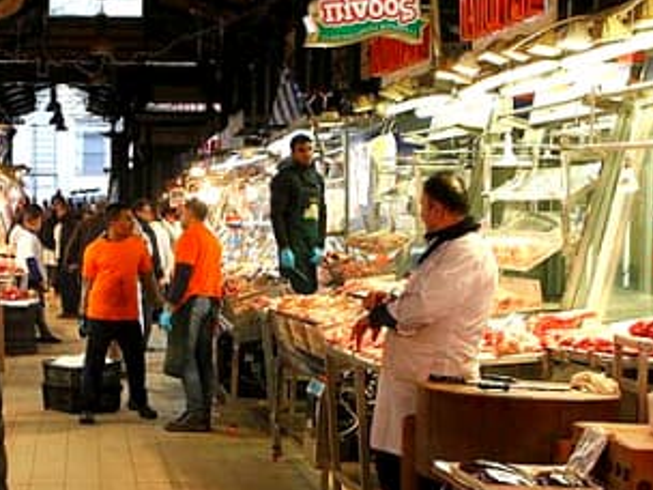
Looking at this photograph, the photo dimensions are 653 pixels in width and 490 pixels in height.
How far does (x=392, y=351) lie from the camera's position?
26.1 feet

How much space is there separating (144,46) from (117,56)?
2.26ft

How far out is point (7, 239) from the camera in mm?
29222

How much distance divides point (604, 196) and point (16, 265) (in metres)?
12.5

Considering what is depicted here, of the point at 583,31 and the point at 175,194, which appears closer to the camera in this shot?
the point at 583,31

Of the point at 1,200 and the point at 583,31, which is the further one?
the point at 1,200

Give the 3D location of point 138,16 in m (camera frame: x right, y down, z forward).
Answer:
(-3.86, -4.70, 33.97)

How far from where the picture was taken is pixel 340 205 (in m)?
17.8

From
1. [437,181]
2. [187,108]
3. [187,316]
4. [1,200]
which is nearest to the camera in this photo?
[437,181]

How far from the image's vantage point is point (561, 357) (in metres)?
9.18

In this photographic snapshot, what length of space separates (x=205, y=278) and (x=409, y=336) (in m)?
6.78

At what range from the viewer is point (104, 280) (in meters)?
14.4

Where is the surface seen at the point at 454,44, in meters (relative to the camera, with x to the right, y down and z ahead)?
(1.19, -1.88, 15.62)

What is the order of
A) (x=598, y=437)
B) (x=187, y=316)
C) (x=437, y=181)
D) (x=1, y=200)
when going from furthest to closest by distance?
(x=1, y=200) → (x=187, y=316) → (x=437, y=181) → (x=598, y=437)

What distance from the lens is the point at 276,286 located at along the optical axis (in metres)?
15.7

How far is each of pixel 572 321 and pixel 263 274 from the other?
7138mm

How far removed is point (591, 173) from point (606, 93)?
1.45 metres

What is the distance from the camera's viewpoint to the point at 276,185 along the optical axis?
1497 cm

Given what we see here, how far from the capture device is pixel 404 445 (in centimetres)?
770

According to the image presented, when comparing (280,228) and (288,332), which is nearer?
(288,332)

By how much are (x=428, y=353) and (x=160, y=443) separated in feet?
19.0

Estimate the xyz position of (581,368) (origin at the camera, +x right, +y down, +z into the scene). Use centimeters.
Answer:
(137, 67, 907)

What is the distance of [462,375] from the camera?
7826mm
